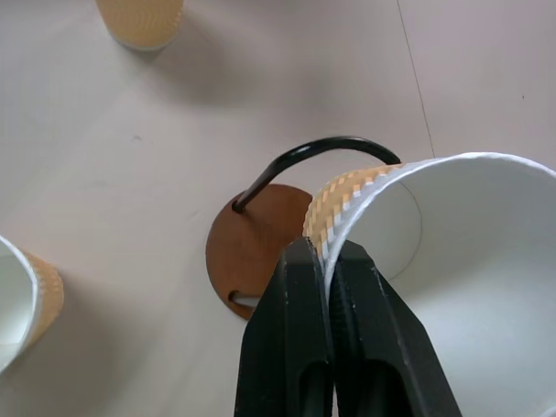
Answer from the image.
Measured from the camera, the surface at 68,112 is 25.3 centimeters away.
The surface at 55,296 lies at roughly 21.1 centimeters from the camera.
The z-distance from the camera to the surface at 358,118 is 33.1 centimeters.
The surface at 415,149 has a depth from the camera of 34.6 centimeters.
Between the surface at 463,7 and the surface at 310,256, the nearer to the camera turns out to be the surface at 310,256.
